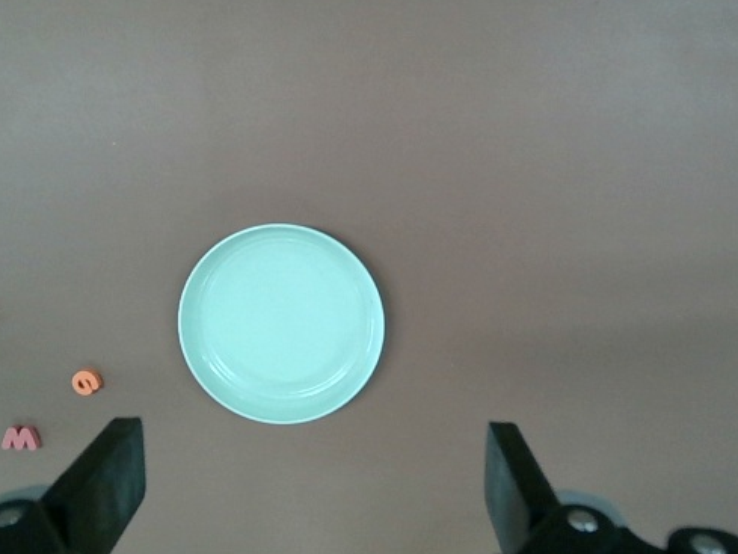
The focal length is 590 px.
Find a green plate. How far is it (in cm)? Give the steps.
Position in the image: (281, 325)
Edges: (178, 324), (384, 324)
Size in the image = 384 - 178 = 206 px
Physical size ≈ 19.7 cm
Distance from the camera = focal length * physical size / size in the image = 590 * 19.7 / 206 = 56.4 cm
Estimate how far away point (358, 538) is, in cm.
61.2
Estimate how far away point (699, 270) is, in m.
0.569
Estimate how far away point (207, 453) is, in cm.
60.4
